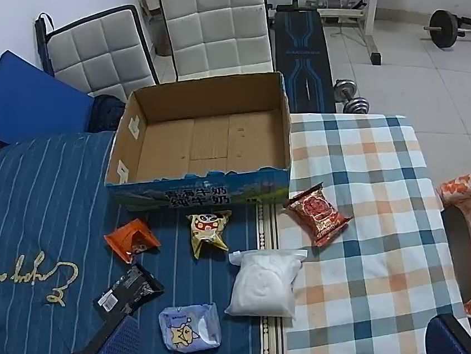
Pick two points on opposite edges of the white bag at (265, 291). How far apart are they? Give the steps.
Actual size ≈ 10.4 cm
Edges: (265, 315), (267, 250)
Size in the image = √((267 − 265)² + (315 − 250)²) = 65 px
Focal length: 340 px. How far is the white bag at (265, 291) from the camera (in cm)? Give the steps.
Distance from the camera = focal length × actual size ÷ size in the image = 340 × 10.4 ÷ 65 = 54.4 cm
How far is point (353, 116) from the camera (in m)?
0.74
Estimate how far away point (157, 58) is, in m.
2.02
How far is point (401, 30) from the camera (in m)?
2.14
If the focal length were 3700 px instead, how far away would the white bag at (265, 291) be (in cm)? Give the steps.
Distance from the camera = focal length × actual size ÷ size in the image = 3700 × 10.4 ÷ 65 = 592.0 cm
